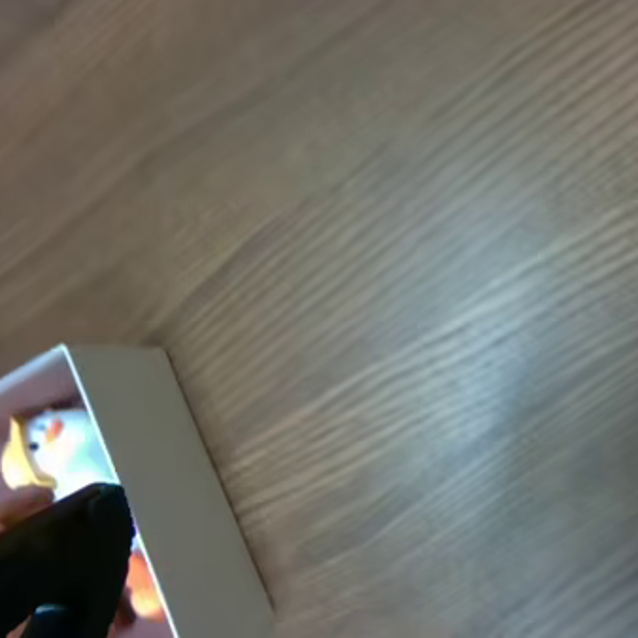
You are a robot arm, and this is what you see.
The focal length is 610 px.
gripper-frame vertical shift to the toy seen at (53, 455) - 17 centimetres down
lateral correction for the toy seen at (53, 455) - left
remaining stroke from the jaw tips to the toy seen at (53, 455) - 23 centimetres
